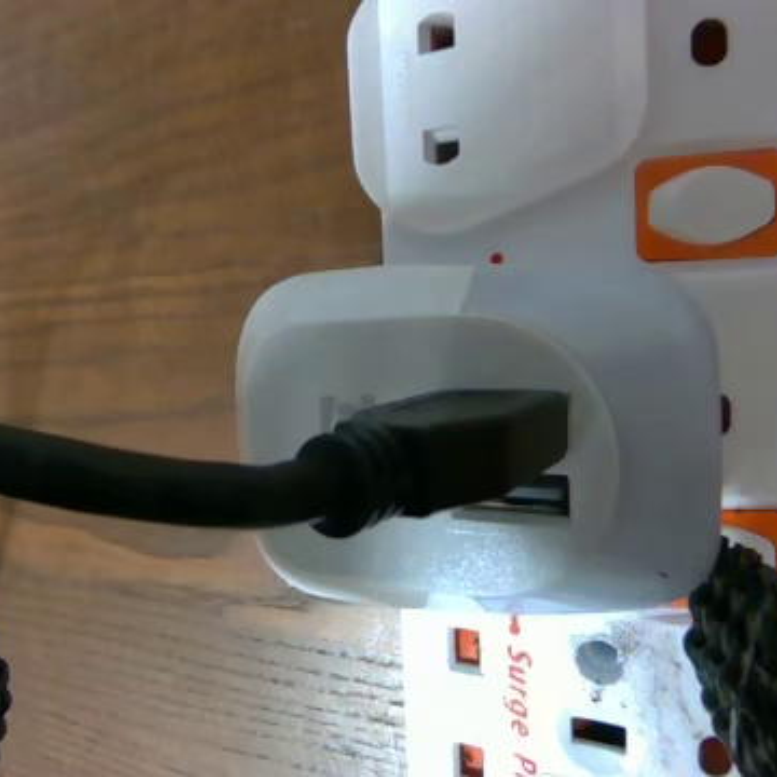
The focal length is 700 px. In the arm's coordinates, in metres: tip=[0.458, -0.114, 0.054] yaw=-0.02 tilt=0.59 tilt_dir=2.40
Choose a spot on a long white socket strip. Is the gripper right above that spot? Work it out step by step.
Long white socket strip: at (501, 704)
Where the gripper would land: (346, 620)
Offset right in the picture: about 0.016 m
Offset up in the picture: about -0.022 m
Picture right, in the arm's axes = (cos(yaw), sin(yaw)) = (cos(-0.02), sin(-0.02)) = (1.000, -0.020)
Picture up, in the arm's axes = (-sin(yaw), cos(yaw)) = (0.020, 1.000)
Move = offset right * picture right + offset up * picture up = 0.016 * (1.000, -0.020) + (-0.022) * (0.020, 1.000) = (0.016, -0.022) m
Goal = tip + move = (0.458, -0.114) + (0.016, -0.022) = (0.474, -0.136) m
Distance to move = sqrt(0.016^2 + (-0.022)^2) = 0.027 m
Lined up (within 0.02 m)? 0.027 >= 0.02, so no
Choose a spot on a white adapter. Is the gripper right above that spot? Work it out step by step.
White adapter: at (372, 335)
Where the gripper would land: (346, 620)
Offset right in the picture: about 0.006 m
Offset up in the picture: about 0.042 m
Picture right, in the arm's axes = (cos(yaw), sin(yaw)) = (cos(-0.02), sin(-0.02)) = (1.000, -0.020)
Picture up, in the arm's axes = (-sin(yaw), cos(yaw)) = (0.020, 1.000)
Move = offset right * picture right + offset up * picture up = 0.006 * (1.000, -0.020) + 0.042 * (0.020, 1.000) = (0.007, 0.042) m
Goal = tip + move = (0.458, -0.114) + (0.007, 0.042) = (0.465, -0.072) m
Distance to move = sqrt(0.007^2 + 0.042^2) = 0.043 m
Lined up (within 0.02 m)? 0.043 >= 0.02, so no
